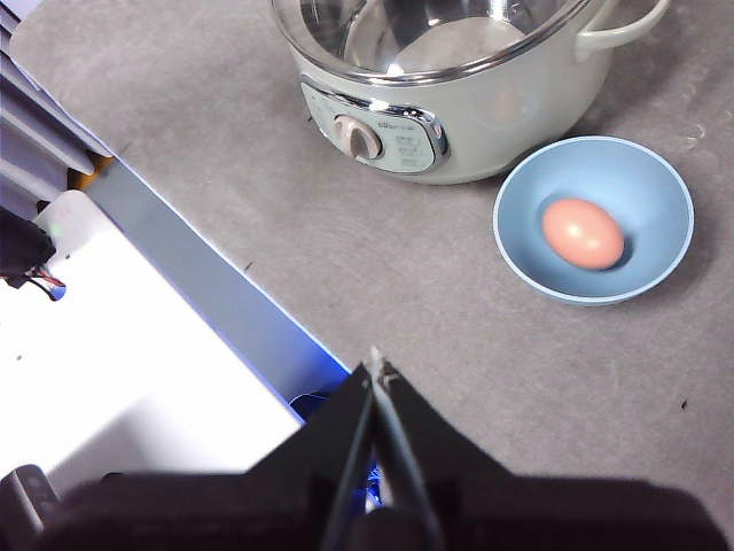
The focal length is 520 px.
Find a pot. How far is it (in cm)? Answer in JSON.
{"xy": [431, 91], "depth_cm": 31.6}
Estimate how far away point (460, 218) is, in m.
0.42
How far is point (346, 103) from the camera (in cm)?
34.9
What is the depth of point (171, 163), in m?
0.53
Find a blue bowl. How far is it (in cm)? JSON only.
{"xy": [613, 172], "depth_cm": 36.8}
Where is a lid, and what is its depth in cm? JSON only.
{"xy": [398, 43], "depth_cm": 46.1}
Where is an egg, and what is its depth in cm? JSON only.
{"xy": [582, 234], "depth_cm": 35.4}
